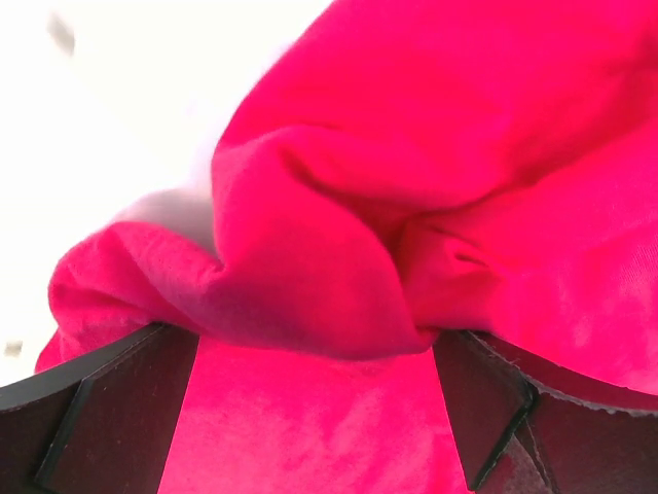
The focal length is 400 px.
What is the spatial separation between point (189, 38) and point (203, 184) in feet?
0.139

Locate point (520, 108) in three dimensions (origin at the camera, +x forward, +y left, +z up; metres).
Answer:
(0.105, -0.049, 0.038)

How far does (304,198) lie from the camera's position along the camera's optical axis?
10.7cm

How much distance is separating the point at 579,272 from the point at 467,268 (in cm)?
4.3

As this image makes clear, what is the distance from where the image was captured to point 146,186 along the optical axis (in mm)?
129

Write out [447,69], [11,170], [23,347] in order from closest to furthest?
[447,69], [11,170], [23,347]

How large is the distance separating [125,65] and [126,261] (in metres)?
0.056

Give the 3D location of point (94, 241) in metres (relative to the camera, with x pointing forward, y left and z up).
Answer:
(0.119, 0.073, 0.003)

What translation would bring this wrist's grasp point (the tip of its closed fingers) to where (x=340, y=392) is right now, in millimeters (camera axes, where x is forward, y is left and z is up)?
(9, -10, -32)

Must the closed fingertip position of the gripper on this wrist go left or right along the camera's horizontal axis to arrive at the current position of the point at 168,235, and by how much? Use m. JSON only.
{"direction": "left", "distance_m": 0.043}

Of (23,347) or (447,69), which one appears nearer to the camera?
(447,69)

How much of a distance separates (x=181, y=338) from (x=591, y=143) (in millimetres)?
138

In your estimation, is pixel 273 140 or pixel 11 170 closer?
pixel 273 140

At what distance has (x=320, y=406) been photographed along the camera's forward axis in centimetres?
15.9

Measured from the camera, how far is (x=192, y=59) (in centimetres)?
11.3

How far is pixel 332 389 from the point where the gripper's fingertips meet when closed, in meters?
0.032

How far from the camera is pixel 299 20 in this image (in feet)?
0.361

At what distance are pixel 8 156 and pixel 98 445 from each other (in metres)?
0.094

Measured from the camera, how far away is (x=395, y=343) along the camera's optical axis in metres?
0.123

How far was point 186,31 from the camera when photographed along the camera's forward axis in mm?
110

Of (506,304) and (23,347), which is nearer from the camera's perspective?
(506,304)

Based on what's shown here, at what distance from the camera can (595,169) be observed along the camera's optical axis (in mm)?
112

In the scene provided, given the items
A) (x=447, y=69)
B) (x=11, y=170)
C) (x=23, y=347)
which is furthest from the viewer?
(x=23, y=347)

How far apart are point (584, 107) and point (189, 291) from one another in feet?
0.393

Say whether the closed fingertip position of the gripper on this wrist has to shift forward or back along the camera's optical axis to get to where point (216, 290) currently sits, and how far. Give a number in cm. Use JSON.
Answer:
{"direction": "back", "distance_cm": 3.7}

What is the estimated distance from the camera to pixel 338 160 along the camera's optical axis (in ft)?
0.347

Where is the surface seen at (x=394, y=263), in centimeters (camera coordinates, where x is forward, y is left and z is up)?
(12.0, -1.7, -0.4)
